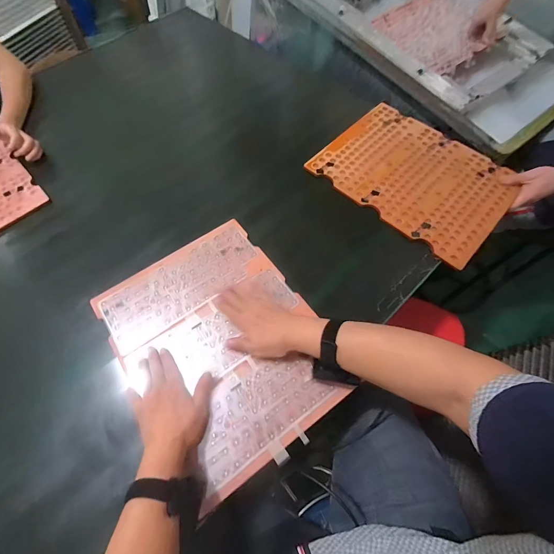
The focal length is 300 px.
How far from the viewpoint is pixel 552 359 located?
2.296ft

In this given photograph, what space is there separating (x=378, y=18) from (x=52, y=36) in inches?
72.37

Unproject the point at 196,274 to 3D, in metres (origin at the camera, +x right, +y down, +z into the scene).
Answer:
(-0.155, -0.005, 0.548)

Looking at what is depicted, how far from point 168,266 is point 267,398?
29.5 centimetres

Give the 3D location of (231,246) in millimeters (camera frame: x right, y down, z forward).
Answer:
(-95, -59, 584)

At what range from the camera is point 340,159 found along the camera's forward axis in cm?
70.0

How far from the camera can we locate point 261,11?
100.2cm

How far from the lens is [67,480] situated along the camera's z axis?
397 mm

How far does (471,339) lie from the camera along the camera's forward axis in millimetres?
1284

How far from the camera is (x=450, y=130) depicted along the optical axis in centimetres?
77.5

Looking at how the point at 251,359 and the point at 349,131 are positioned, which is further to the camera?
the point at 349,131

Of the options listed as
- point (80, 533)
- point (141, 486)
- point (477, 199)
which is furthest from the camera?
point (477, 199)

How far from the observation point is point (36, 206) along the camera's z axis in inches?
23.71

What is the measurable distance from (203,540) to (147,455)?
0.213 metres

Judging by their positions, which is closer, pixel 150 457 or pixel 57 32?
pixel 150 457

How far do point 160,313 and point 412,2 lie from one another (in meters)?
1.286

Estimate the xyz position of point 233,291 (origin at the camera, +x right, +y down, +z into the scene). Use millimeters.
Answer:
(-83, 27, 529)

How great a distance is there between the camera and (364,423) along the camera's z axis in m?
0.562

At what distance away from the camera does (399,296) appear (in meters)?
0.568

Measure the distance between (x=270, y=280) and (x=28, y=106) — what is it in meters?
0.832

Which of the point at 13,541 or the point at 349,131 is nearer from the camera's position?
the point at 13,541

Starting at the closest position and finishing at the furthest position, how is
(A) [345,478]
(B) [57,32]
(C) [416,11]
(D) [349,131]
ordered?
(A) [345,478]
(D) [349,131]
(C) [416,11]
(B) [57,32]

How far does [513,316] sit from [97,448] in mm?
1392
